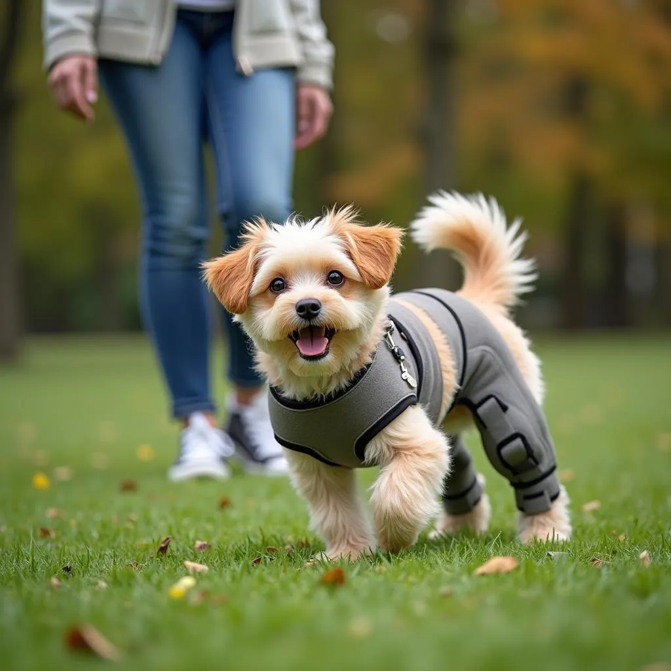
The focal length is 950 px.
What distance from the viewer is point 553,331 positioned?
86.8 ft

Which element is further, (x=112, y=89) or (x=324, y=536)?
(x=112, y=89)

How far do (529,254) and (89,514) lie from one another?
29.3 meters

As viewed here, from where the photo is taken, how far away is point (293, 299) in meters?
2.83

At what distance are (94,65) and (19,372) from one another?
11459 mm

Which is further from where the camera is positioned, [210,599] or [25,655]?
[210,599]

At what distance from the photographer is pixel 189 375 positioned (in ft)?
16.1

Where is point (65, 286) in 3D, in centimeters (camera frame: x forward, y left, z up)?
(3797, 1081, 195)

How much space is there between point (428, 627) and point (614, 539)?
1.42m

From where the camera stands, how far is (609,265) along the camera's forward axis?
88.3 ft

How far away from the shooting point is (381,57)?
22.2 metres

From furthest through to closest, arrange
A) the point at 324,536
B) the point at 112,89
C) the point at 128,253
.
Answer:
the point at 128,253 > the point at 112,89 > the point at 324,536

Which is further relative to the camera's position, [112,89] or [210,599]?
[112,89]

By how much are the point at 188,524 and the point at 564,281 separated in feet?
71.9

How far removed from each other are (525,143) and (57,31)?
17.6 metres

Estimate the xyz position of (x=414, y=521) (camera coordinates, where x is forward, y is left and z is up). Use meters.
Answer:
(2.88, -0.24, -0.56)

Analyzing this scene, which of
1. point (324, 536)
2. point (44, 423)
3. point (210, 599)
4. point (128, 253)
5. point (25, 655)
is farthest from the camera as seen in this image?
point (128, 253)

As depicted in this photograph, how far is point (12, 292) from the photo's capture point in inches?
635

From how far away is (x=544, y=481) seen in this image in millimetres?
3361

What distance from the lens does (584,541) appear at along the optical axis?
10.1 ft

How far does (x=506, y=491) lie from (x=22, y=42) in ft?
53.7

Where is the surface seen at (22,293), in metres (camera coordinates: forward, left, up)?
(35.75, 11.78, 1.59)

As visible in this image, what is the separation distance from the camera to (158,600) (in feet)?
7.23
